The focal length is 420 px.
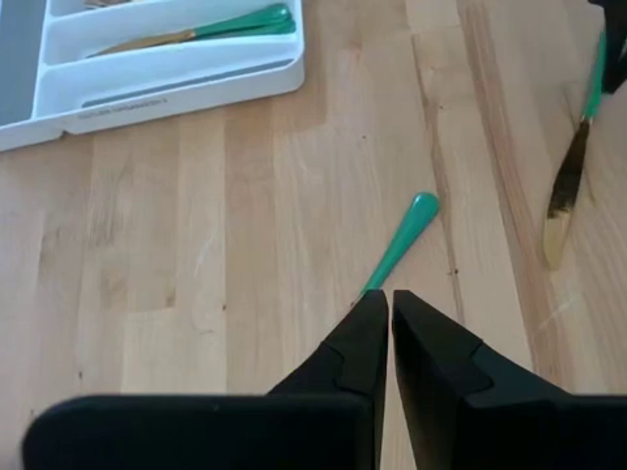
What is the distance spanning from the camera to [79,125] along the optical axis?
1.413 feet

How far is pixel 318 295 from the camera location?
346 mm

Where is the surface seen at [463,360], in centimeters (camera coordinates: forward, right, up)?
(6.6, 2.4, -2.0)

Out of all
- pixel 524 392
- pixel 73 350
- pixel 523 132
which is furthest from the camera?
pixel 73 350

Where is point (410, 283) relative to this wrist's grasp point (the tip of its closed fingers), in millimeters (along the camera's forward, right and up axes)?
(221, 57, -19)

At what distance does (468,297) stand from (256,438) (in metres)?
0.31

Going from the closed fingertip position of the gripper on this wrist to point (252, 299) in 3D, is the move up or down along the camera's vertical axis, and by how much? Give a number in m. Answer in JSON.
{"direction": "down", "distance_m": 0.034}

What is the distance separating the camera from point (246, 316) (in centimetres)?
35.6

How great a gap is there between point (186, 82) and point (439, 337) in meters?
0.42

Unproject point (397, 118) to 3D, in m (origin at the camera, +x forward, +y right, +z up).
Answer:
(0.374, 0.076, 0.105)

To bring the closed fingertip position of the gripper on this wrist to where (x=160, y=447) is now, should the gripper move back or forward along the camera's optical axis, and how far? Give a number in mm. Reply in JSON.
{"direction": "back", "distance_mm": 71}

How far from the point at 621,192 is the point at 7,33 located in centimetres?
66.1

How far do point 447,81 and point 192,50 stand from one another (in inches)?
9.51

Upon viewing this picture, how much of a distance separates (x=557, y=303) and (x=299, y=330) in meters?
0.20

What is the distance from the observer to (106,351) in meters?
0.38

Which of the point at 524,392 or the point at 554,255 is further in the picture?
the point at 554,255

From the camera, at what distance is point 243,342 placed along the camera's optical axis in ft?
1.15

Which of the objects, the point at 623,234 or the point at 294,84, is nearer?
the point at 623,234

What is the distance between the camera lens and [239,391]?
0.34 metres

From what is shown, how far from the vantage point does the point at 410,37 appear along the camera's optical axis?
15.59 inches

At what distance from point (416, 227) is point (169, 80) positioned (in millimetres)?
290

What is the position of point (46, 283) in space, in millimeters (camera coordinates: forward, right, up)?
(414, -246, -46)

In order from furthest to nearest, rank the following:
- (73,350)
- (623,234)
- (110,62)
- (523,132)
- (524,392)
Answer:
(110,62) → (73,350) → (523,132) → (623,234) → (524,392)

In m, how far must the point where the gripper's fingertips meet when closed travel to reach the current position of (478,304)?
0.23

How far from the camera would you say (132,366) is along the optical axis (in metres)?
0.37

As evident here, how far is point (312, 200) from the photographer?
371 mm

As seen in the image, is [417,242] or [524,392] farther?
[417,242]
